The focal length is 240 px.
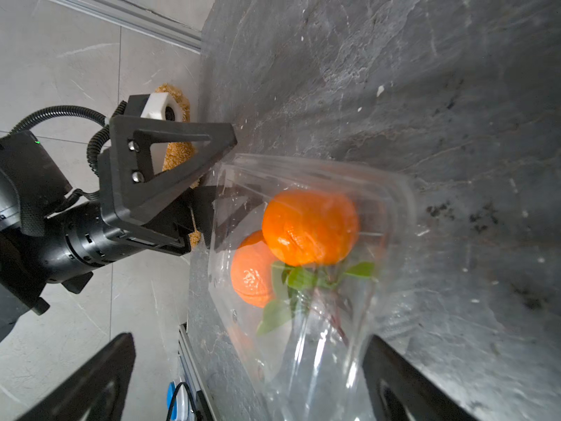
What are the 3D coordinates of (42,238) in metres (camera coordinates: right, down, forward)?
(-0.189, 0.020, 0.163)

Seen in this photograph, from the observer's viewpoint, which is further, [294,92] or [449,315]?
[294,92]

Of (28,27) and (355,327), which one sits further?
(28,27)

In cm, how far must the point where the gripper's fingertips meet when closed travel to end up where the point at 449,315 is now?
10.1

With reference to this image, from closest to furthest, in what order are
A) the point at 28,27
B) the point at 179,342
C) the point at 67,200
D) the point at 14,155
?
the point at 14,155 → the point at 67,200 → the point at 28,27 → the point at 179,342

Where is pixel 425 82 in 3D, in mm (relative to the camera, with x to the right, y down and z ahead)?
(79, -66, 142)

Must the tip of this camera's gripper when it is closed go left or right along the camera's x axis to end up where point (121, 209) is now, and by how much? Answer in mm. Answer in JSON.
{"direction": "left", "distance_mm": 75}

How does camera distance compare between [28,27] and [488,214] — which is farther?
[28,27]

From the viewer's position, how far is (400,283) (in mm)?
149

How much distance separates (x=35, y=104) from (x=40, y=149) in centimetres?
42.7

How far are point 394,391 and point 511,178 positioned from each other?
96mm

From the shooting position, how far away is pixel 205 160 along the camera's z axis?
13.8 cm

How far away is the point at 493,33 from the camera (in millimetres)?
120

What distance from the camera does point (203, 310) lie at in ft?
1.474

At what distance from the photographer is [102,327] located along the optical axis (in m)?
0.512

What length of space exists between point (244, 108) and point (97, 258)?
249 millimetres

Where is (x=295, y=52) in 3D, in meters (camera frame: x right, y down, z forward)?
(0.013, -0.146, 0.238)

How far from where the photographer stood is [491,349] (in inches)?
4.60

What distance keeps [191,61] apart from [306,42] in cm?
48.1

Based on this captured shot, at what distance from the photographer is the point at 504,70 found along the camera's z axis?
4.60 inches

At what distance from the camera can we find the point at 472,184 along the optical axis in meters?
0.124

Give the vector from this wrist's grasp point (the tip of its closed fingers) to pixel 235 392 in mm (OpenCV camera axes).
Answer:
(-53, 187, 229)

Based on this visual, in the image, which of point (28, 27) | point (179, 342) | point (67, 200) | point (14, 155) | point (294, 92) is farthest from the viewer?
point (179, 342)

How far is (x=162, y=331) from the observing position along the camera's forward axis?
1.931 ft

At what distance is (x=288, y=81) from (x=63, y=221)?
23.7cm

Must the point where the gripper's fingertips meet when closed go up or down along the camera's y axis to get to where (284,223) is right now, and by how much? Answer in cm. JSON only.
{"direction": "up", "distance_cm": 4.4}
